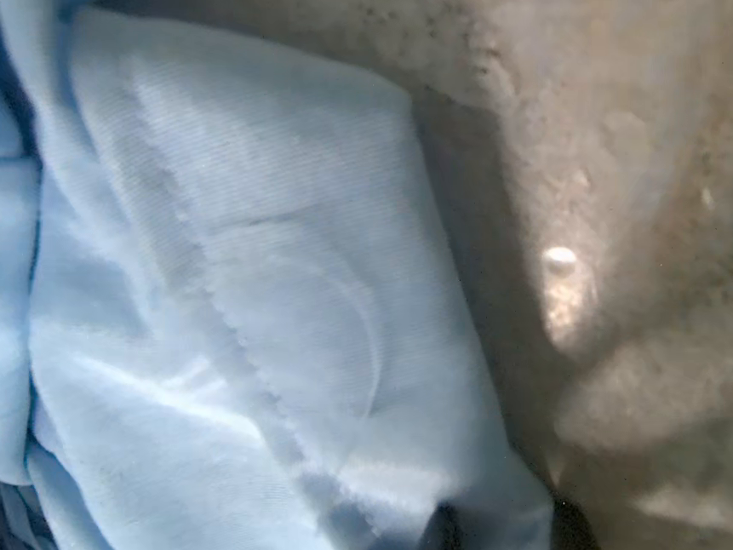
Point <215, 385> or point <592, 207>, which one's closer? point <592, 207>
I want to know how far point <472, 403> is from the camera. roughly 8.2 cm
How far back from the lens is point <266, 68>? roughly 7.1 cm
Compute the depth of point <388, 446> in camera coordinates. roughly 9.0 cm
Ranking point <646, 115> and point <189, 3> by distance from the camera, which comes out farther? point <189, 3>
